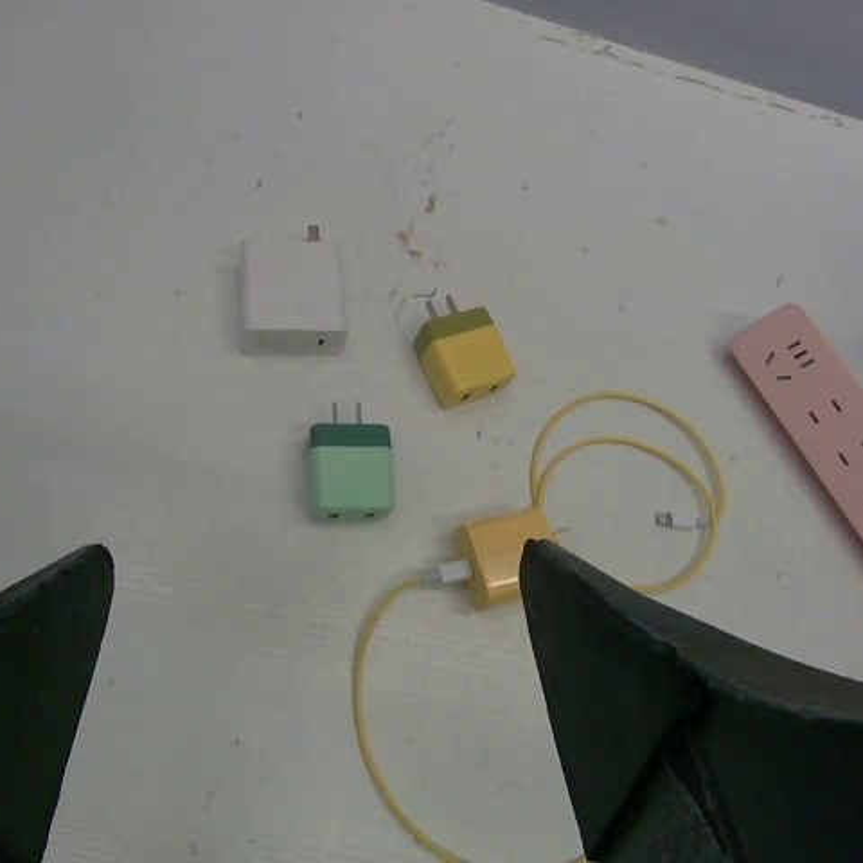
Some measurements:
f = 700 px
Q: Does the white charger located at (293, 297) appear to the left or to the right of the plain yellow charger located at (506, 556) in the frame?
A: left
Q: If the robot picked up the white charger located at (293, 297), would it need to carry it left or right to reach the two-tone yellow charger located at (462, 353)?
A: right
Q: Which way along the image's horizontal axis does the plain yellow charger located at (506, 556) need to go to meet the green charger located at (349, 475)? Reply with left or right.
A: left
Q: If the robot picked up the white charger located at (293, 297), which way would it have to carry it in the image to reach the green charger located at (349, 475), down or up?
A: down
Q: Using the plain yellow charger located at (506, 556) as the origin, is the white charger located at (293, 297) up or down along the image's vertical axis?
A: up
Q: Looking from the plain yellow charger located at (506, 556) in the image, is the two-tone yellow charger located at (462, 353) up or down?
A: up
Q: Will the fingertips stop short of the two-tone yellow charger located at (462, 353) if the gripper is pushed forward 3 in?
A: yes
